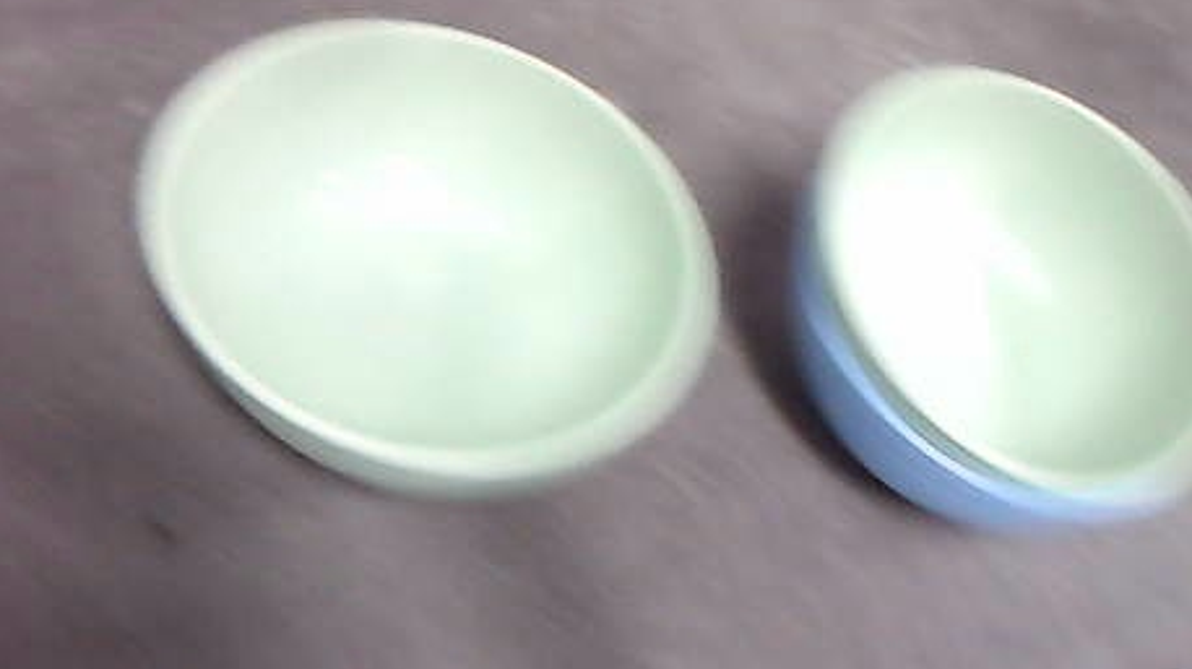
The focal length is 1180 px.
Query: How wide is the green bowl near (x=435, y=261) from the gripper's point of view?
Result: ~144 mm.
